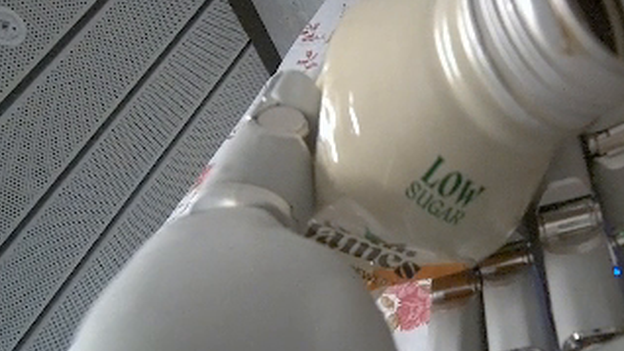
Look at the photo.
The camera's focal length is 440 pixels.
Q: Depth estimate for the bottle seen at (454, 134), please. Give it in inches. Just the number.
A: 3.3
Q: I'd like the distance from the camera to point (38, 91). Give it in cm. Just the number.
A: 126.4
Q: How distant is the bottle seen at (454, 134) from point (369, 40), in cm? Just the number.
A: 2.5
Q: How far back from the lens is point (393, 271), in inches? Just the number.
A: 4.4
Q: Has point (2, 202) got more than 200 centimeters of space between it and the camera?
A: no
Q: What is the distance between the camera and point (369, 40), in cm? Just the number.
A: 9.5
